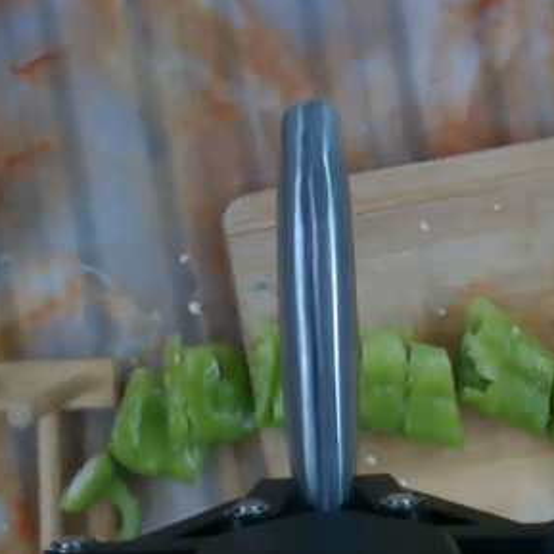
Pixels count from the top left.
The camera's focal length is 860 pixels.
The green chili pepper at (204,369) is at a depth of 381 millimetres.
The estimated width of the green chili pepper at (204,369) is 36 millimetres.
